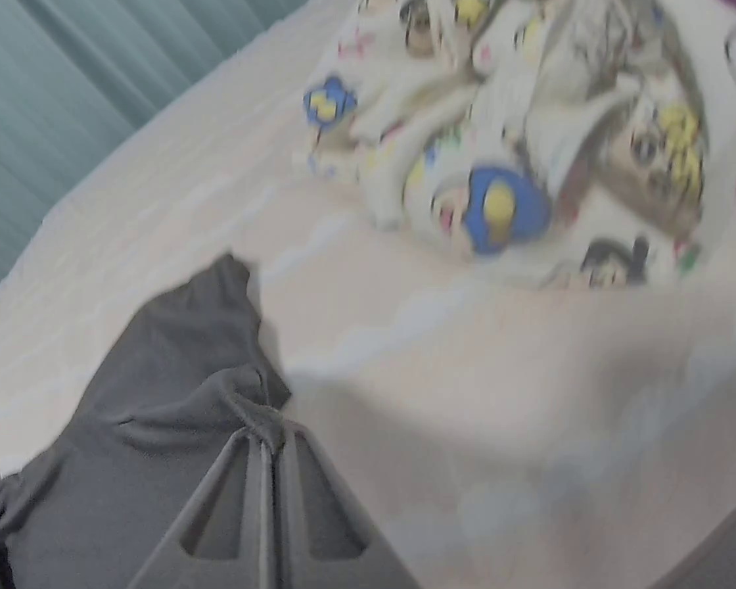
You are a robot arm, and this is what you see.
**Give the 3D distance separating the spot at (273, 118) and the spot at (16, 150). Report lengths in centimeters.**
approx 173.1 centimeters

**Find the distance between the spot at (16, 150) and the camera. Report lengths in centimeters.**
Its depth is about 95.4 centimeters.

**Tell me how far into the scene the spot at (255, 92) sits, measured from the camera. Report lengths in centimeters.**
Close to 43.7 centimeters.

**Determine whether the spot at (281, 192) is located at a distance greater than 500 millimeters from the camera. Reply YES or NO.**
NO

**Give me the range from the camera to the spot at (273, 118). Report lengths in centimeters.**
Roughly 33.8 centimeters.

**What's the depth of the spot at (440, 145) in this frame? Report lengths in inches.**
About 5.5 inches.

